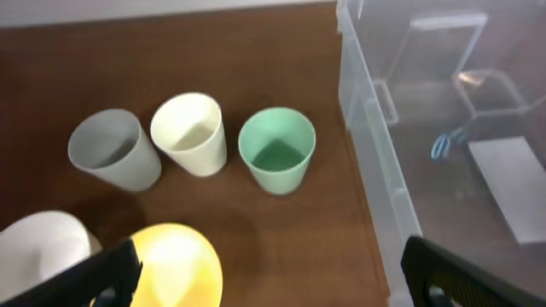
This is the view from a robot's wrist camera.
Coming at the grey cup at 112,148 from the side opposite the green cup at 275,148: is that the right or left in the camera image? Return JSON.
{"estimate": "left"}

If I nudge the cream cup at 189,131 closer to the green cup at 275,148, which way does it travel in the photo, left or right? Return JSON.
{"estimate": "right"}

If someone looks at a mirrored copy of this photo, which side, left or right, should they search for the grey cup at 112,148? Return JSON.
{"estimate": "right"}

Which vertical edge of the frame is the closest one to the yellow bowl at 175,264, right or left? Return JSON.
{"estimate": "left"}

